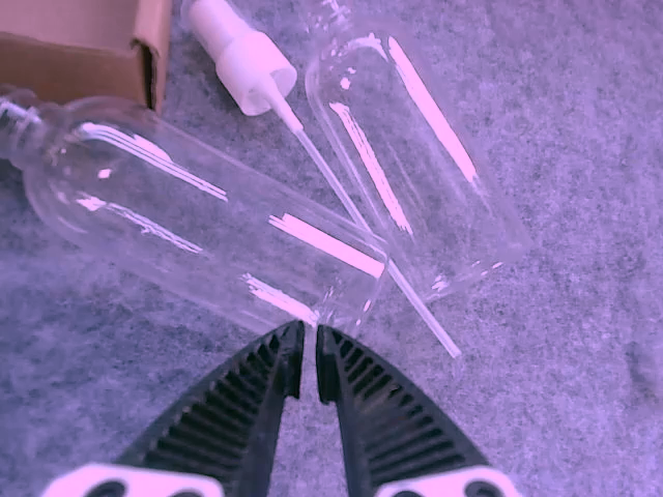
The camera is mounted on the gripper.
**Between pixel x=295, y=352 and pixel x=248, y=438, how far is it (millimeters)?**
30 mm

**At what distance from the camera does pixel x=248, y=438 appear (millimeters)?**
87 mm

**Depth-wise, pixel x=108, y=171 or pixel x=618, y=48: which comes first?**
Pixel x=108, y=171

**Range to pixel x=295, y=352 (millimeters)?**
114 mm

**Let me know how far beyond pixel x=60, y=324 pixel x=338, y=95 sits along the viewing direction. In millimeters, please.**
48 mm

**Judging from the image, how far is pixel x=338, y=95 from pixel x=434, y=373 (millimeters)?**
108 mm

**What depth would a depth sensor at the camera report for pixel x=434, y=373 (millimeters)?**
163 mm

